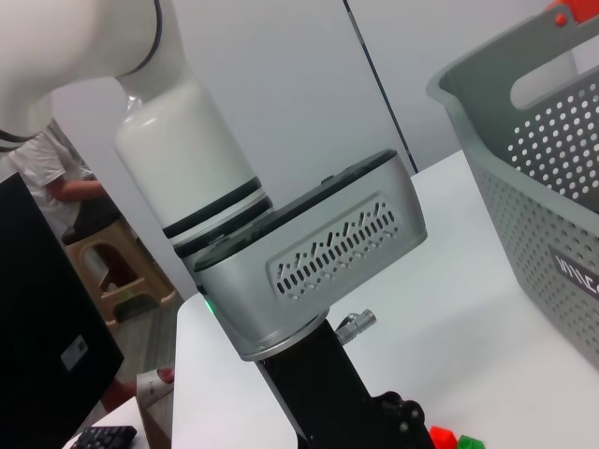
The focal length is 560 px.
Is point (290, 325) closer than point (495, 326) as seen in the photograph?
Yes

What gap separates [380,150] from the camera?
0.791 m

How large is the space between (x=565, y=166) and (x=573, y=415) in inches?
8.67

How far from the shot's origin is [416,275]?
0.569 meters

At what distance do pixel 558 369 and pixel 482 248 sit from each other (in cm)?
17.4

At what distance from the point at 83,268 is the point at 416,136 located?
83.20 inches

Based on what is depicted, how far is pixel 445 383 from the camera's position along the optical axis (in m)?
0.438

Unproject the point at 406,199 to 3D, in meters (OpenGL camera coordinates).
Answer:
(0.049, 0.014, -0.277)

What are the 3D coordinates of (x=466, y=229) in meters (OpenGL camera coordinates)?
(0.169, -0.002, -0.596)

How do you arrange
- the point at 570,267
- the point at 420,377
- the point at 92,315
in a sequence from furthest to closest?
the point at 92,315
the point at 420,377
the point at 570,267

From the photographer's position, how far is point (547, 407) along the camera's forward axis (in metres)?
0.381

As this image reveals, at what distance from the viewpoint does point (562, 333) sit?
41.1cm

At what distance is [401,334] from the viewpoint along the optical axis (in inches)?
20.00

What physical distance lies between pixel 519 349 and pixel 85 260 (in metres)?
2.412

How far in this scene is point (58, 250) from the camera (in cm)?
85.4

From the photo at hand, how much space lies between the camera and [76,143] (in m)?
0.723

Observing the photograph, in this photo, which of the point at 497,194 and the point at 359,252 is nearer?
the point at 359,252

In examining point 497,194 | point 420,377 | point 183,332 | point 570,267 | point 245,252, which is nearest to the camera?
point 245,252

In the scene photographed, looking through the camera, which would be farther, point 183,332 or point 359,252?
point 183,332

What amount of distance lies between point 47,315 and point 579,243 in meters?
0.736

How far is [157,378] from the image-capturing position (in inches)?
77.45

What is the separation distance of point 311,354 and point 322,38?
0.525 meters

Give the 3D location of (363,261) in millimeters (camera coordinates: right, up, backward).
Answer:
(28, -16, -276)
